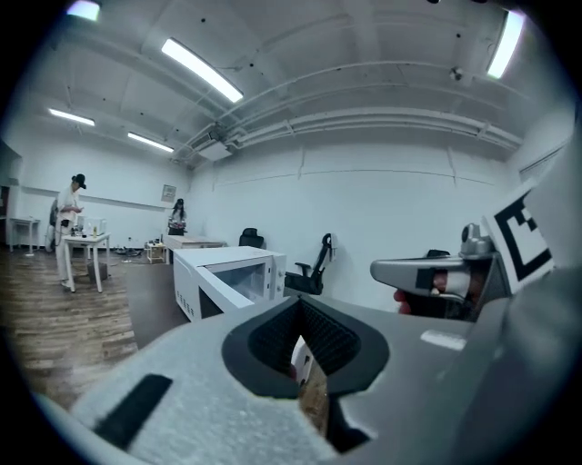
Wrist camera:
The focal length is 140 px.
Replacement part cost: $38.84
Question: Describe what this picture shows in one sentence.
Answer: A wide fisheye view from a gripper shows a white-walled room with a white microwave, office chairs, tables and two people standing in the background.

Question: Say how far pixel [365, 241] is from the microwave at [225, 276]. Use centimeters. A rough figure will do.
Answer: 177 centimeters

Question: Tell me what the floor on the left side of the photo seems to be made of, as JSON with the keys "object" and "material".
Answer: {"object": "floor", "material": "wood or wood-look planks"}

Question: Camera distance of pixel [365, 241] (centimeters)? A rough figure will do.
Answer: 180 centimeters

Question: Camera-to-pixel [171, 259] range (centimeters)? A rough figure will do.
Answer: 256 centimeters

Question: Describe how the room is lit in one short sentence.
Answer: The room is brightly lit by long white light fixtures on the ceiling.

Question: What is the distance between the camera and the microwave at [225, 276] (centimeters)? A rough figure will do.
Answer: 70 centimeters

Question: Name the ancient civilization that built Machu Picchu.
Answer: The Inca civilization built Machu Picchu.

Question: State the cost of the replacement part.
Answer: The replacement part costs $38.84.

